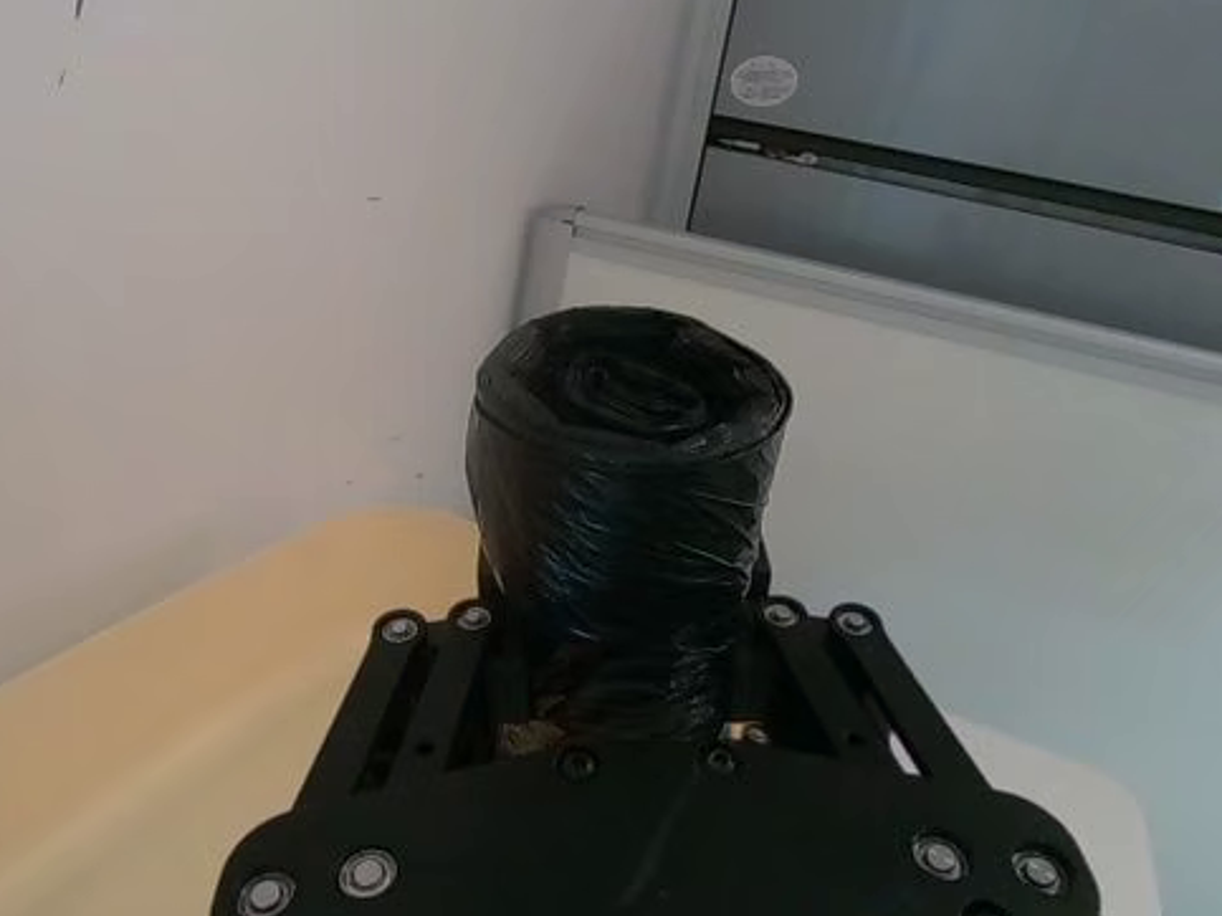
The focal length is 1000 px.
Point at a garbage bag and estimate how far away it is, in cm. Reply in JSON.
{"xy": [626, 507], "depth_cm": 14.1}
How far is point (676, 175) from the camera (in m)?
1.003
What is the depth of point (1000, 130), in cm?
103.2
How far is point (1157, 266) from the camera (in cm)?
105.0
